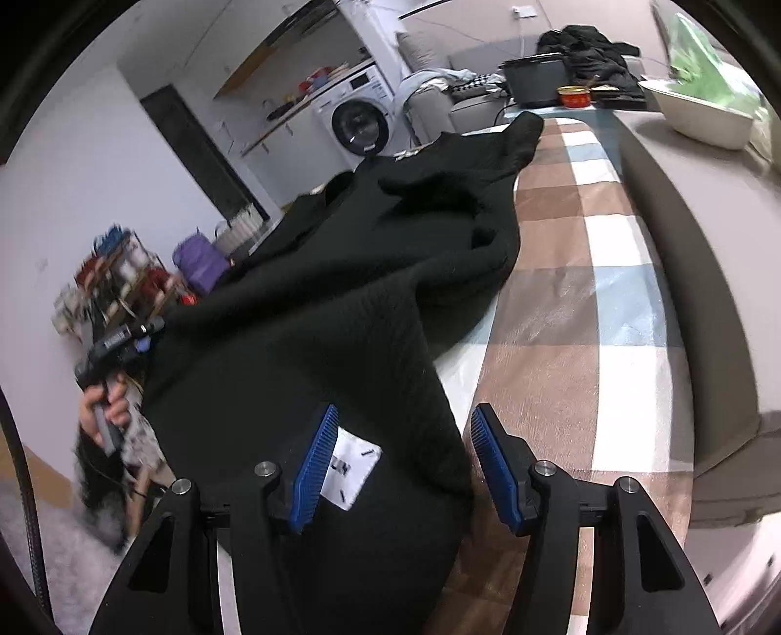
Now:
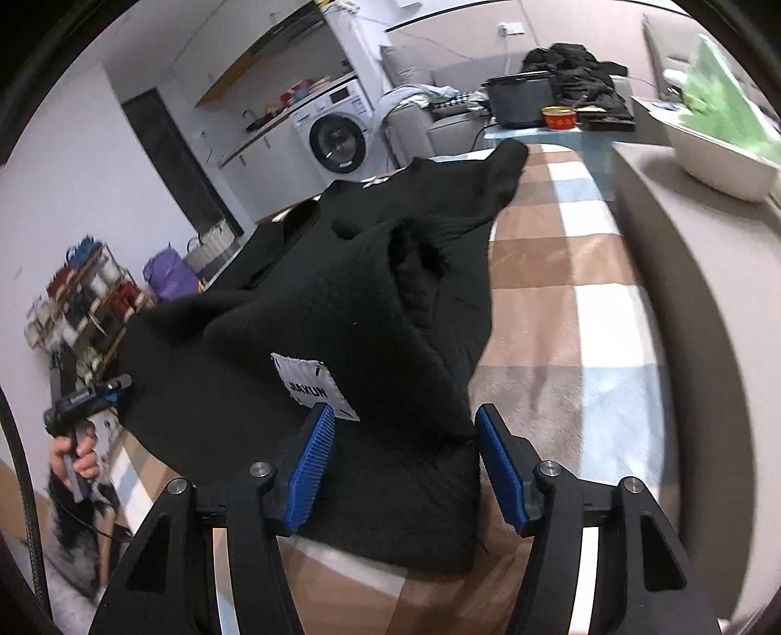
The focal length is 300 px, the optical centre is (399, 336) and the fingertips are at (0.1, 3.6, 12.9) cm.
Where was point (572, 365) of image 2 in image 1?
[584, 265]
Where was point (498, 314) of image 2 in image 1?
[524, 237]
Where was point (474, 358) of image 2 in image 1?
[506, 267]
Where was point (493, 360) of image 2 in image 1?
[523, 267]
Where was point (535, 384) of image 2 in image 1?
[556, 278]
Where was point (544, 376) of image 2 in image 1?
[564, 273]
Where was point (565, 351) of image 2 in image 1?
[579, 257]
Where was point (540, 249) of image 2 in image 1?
[556, 194]
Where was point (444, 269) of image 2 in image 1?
[478, 208]
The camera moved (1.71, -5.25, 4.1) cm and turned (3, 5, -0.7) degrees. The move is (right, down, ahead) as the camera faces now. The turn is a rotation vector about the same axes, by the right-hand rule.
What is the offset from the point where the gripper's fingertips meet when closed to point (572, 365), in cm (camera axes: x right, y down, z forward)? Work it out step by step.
Match in image 1: (584, 265)
Lens distortion: too large to triangulate
Depth by eye ≈ 14.1 cm
Right of the camera ≈ 9.2 cm
Down from the camera ≈ 1.6 cm
From the fingertips = (right, down, depth) - fingertips = (9.2, 1.6, 14.1) - (0.1, 3.6, 12.9) = (9.1, -2.0, 1.2) cm
Between the fingers? no
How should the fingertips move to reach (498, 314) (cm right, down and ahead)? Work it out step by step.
Match in image 1: (524, 237)
Lens distortion: too large to triangulate
Depth by eye ≈ 19.0 cm
Right of the camera ≈ 6.5 cm
Down from the camera ≈ -1.4 cm
From the fingertips = (right, down, depth) - fingertips = (6.5, -1.4, 19.0) - (0.1, 3.6, 12.9) = (6.4, -5.0, 6.1) cm
Between the fingers? no
